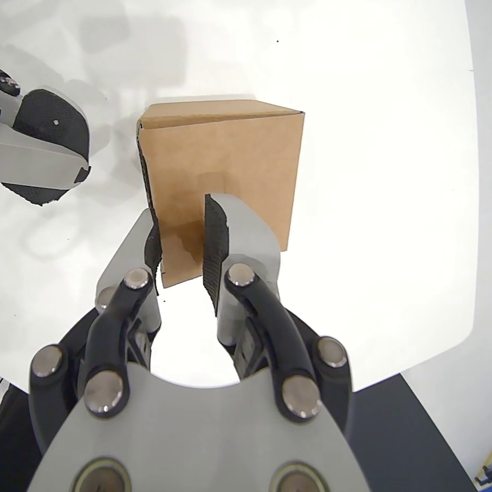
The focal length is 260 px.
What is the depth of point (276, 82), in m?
0.191
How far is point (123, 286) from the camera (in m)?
0.083
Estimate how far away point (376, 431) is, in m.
0.725
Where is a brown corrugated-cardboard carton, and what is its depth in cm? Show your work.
Pixel: (241, 148)
Edges: (148, 197), (296, 172)
Size in the image = sqrt((296 - 148)^2 + (197 - 172)^2) = 150 px
Physical size ≈ 7.9 cm
Distance from the camera = focal length * physical size / size in the image = 260 * 7.9 / 150 = 13.7 cm
